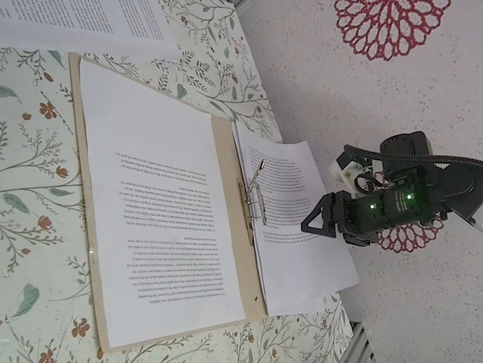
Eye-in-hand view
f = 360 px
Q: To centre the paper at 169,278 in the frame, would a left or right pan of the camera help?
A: Left.
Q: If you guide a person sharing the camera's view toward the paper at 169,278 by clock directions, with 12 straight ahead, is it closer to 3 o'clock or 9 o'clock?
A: 9 o'clock.
